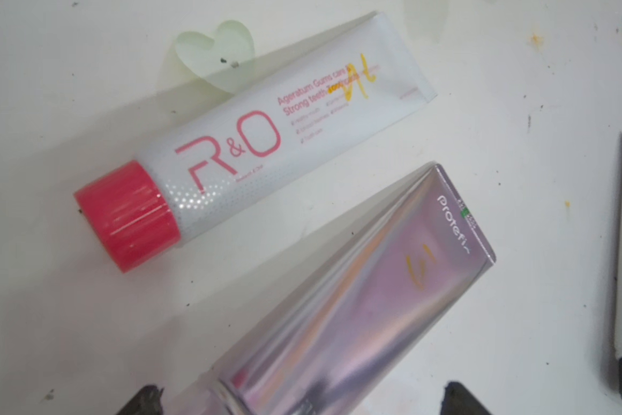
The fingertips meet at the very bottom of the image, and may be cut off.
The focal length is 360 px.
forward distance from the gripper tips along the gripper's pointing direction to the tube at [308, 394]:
2.0 cm
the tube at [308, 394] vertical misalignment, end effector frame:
2.1 cm down
